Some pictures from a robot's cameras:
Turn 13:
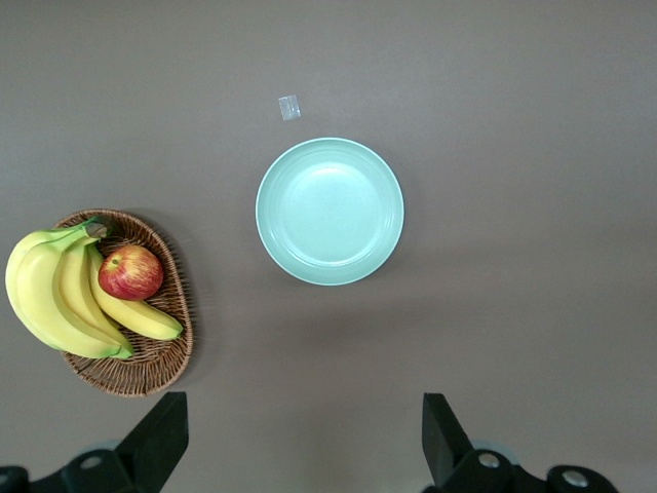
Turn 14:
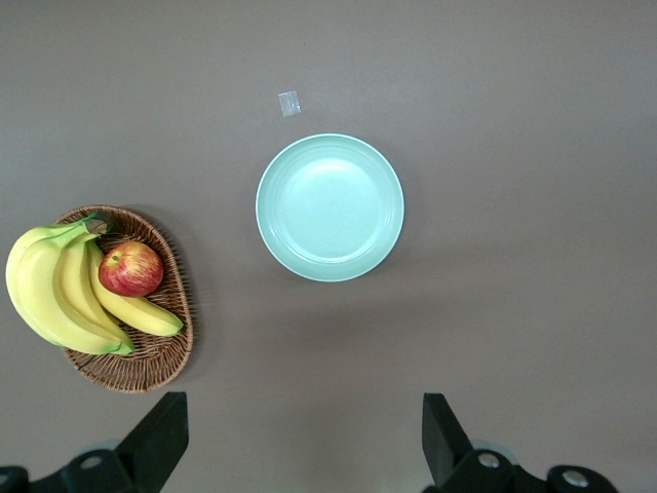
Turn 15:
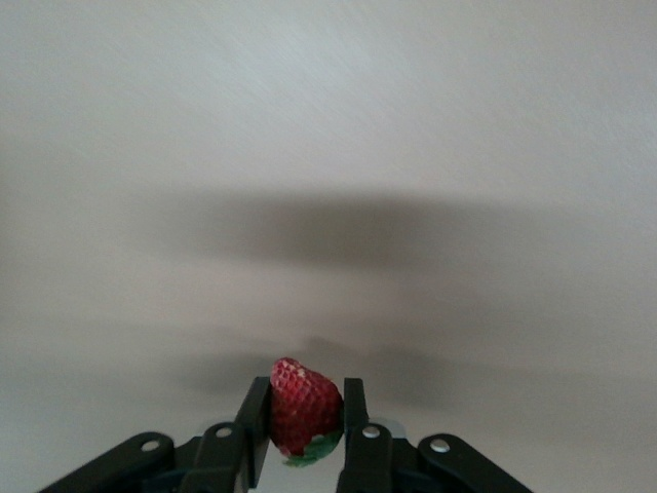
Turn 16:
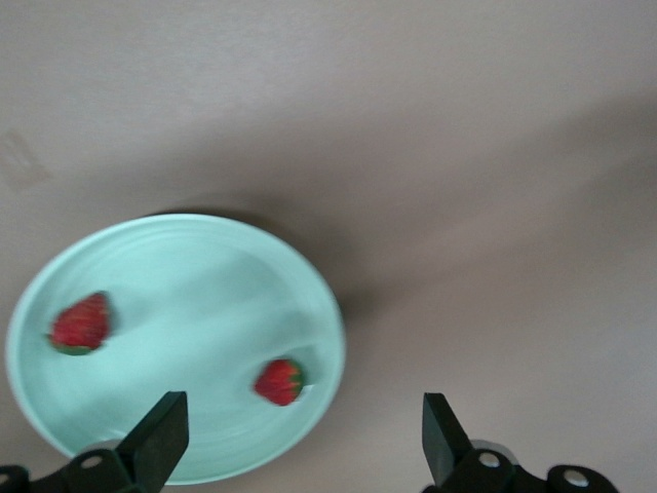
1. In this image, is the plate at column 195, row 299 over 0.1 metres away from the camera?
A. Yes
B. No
A
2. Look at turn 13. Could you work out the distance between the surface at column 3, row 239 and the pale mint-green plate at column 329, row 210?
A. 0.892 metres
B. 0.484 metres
B
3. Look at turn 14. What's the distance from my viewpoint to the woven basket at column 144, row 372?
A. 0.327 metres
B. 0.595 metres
B
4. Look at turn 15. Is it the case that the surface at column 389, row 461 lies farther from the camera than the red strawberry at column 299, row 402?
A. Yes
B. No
B
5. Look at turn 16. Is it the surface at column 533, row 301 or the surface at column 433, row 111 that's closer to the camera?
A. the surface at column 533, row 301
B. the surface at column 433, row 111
B
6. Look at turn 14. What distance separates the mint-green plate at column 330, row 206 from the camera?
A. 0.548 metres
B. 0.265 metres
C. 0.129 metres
A
